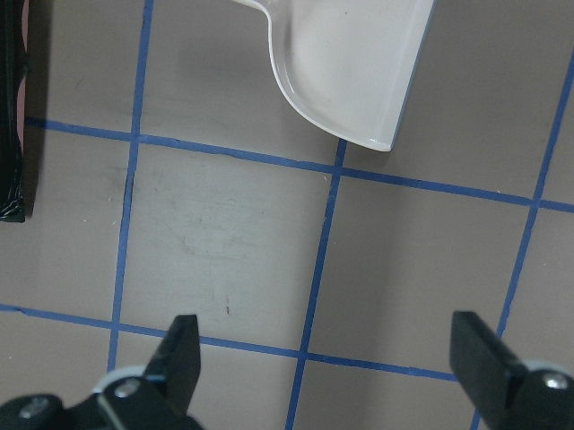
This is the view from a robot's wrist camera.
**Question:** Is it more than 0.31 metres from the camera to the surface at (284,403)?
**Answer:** Yes.

